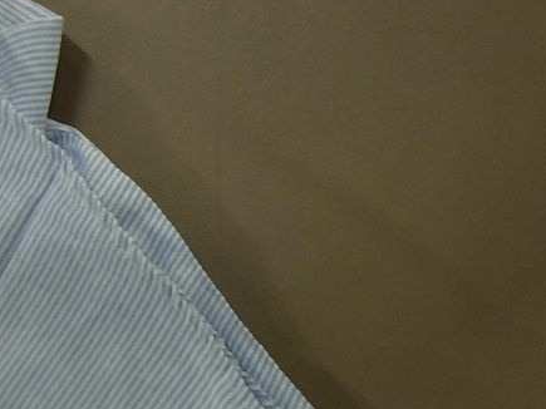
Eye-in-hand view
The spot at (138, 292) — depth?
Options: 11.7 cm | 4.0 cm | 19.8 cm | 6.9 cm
19.8 cm
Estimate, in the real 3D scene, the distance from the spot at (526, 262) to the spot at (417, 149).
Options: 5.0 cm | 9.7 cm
5.0 cm
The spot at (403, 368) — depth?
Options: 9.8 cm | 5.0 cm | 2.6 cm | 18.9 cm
18.9 cm
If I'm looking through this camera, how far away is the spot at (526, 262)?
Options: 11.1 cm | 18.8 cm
18.8 cm
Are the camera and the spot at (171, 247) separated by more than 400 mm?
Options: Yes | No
No
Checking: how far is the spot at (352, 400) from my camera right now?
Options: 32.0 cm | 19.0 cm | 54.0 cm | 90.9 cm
19.0 cm
